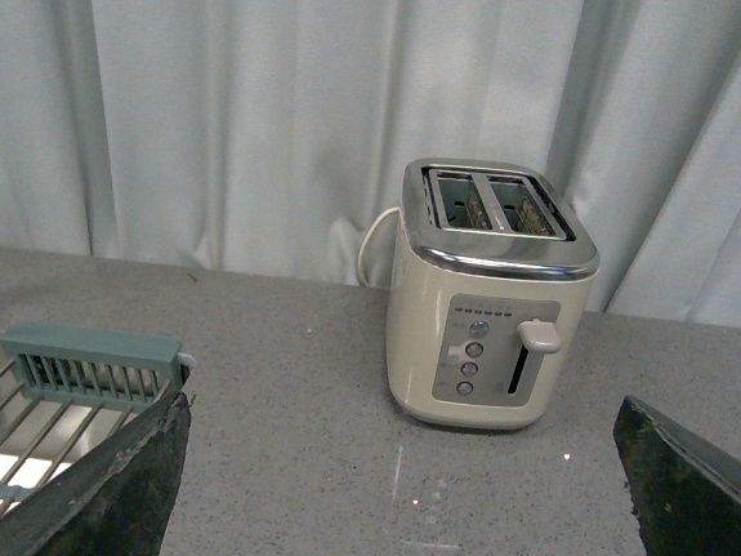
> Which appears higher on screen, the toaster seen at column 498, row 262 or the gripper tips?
the toaster seen at column 498, row 262
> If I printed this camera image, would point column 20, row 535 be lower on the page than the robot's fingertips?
yes
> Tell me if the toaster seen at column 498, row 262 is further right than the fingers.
yes
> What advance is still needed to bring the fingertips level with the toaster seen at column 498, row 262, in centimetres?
about 26.4 centimetres
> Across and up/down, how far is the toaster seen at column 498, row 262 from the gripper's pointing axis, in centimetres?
right by 9.8 centimetres; down by 8.6 centimetres
